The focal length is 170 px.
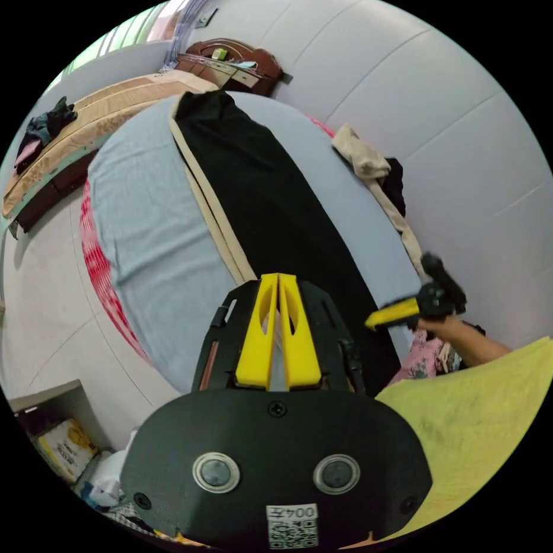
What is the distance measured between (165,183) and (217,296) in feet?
0.858

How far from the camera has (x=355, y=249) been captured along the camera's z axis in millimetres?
461

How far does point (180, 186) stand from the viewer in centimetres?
27.9

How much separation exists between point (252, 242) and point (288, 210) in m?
0.132

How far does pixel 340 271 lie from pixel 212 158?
0.417 meters

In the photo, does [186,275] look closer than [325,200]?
Yes

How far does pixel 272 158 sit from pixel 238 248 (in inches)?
12.38

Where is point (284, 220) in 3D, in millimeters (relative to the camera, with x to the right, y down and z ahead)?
(17, -124, 357)

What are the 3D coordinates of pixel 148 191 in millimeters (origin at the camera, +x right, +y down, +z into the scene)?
(-254, -168, 246)

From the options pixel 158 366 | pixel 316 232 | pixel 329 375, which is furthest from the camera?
pixel 316 232

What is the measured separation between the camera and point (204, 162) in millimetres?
313

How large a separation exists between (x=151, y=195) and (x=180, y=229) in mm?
107

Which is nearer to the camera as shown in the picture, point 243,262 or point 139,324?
point 139,324

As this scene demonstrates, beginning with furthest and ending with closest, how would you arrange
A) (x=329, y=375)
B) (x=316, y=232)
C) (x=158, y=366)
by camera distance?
(x=316, y=232) → (x=158, y=366) → (x=329, y=375)

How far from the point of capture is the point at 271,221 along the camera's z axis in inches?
13.40

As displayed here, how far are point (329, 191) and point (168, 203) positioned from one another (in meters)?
0.477

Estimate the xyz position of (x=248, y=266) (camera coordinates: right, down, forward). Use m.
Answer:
(-0.049, -0.017, 0.286)

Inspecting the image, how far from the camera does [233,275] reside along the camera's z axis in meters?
0.278

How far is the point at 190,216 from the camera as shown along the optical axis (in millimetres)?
272

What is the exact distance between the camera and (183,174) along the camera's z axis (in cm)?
29.0

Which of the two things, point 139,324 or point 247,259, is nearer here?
point 139,324

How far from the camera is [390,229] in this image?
0.653 m

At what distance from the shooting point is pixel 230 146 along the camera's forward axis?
0.356m
